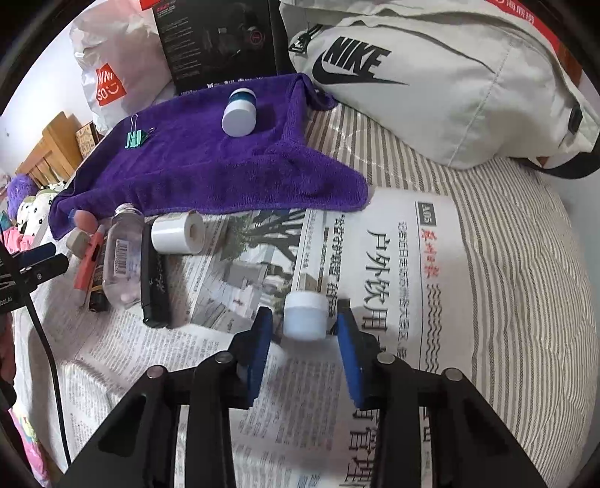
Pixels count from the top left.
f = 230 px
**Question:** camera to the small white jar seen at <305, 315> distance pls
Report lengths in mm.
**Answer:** 104

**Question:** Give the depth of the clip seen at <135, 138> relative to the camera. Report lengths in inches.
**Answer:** 9.5

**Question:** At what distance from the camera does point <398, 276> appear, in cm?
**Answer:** 13.4

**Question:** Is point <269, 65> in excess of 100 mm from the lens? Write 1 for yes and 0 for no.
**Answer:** 1

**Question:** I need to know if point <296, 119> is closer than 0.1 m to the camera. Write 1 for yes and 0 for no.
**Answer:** 0

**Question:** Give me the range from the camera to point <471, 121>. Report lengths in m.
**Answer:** 0.132

